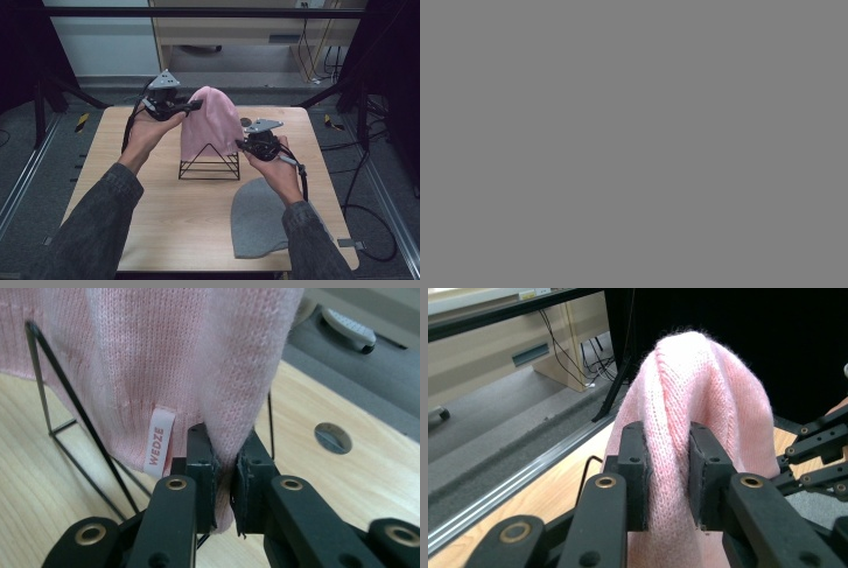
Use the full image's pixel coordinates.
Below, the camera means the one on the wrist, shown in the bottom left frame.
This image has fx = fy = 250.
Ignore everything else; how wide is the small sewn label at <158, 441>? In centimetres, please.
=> 1.2 centimetres
